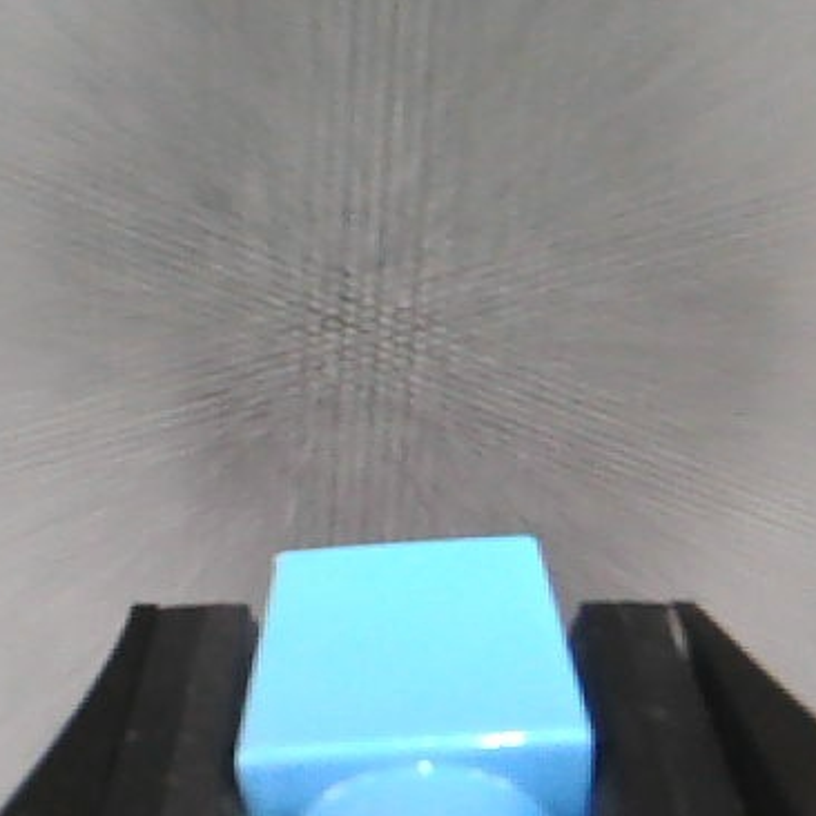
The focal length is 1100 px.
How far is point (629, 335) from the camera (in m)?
0.15
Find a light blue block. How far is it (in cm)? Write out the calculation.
Location: (418, 743)
Opposite edges: (239, 741), (592, 750)
Size in the image = √((592 - 239)² + (750 - 741)²) = 353 px
Real size ≈ 2.7 cm
Depth = focal length · real size / size in the image = 1100 · 2.7 / 353 = 8.4 cm
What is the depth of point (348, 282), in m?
0.15
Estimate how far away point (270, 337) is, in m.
0.15
